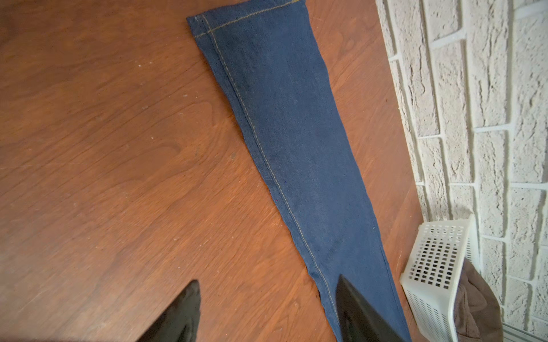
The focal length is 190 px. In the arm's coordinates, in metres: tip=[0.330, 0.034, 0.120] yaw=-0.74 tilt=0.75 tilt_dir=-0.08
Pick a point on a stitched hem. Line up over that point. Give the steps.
Stitched hem: pixel (204, 18)
Where the gripper would land: (197, 232)
Error right in the picture ~ 0.006 m
Error up in the picture ~ 0.182 m
Picture right, in the arm's axes = (cos(yaw), sin(yaw)) = (cos(-0.74), sin(-0.74)) = (0.738, -0.674)
Picture up, in the arm's axes = (-sin(yaw), cos(yaw)) = (0.674, 0.738)
Move = error right * picture right + error up * picture up = 0.006 * (0.738, -0.674) + 0.182 * (0.674, 0.738) = (0.127, 0.130) m
Goal = tip + move = (0.330, 0.034) + (0.127, 0.130) = (0.457, 0.164) m
Distance to move = sqrt(0.127**2 + 0.130**2) = 0.182 m
Lined up before moving (within 0.02 m)? 0.182 >= 0.02, so no
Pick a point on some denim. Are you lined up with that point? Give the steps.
Denim: pixel (255, 42)
Where the gripper would land: (197, 232)
Error right in the picture ~ 0.059 m
Error up in the picture ~ 0.181 m
Picture right, in the arm's axes = (cos(yaw), sin(yaw)) = (cos(-0.74), sin(-0.74)) = (0.738, -0.674)
Picture up, in the arm's axes = (-sin(yaw), cos(yaw)) = (0.674, 0.738)
Move = error right * picture right + error up * picture up = 0.059 * (0.738, -0.674) + 0.181 * (0.674, 0.738) = (0.166, 0.094) m
Goal = tip + move = (0.330, 0.034) + (0.166, 0.094) = (0.496, 0.128) m
Distance to move = sqrt(0.166**2 + 0.094**2) = 0.191 m
Lined up (within 0.02 m)? 0.191 >= 0.02, so no
